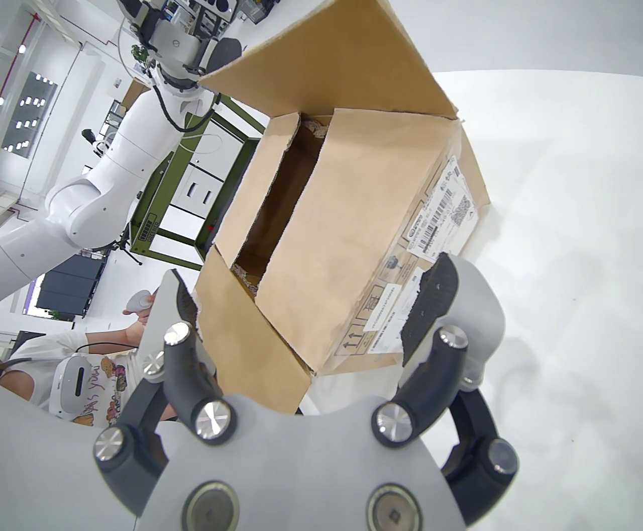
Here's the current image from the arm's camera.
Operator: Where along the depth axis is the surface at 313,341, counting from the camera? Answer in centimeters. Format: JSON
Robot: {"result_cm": 20.7}
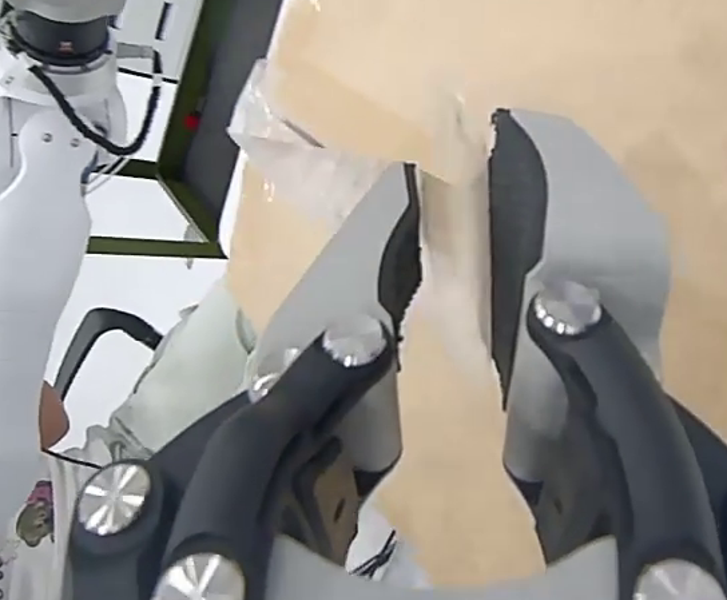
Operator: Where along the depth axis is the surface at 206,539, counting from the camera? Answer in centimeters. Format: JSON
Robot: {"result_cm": 6.9}
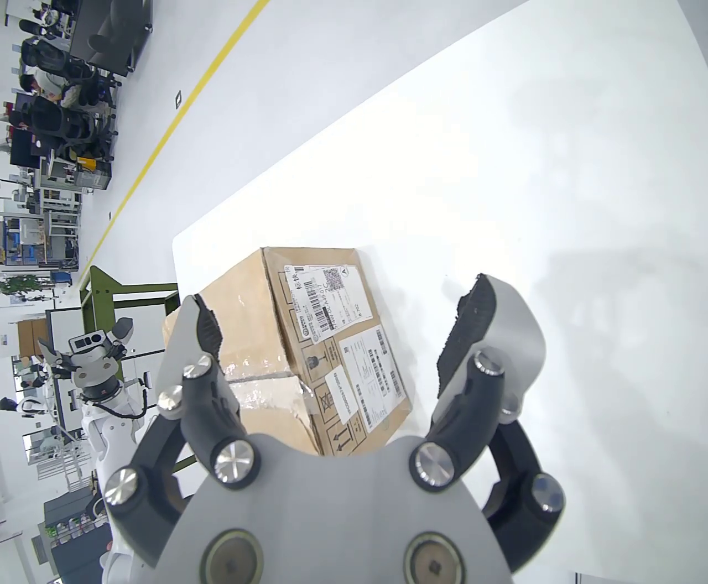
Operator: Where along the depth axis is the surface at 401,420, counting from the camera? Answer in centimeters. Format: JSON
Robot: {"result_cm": 34.7}
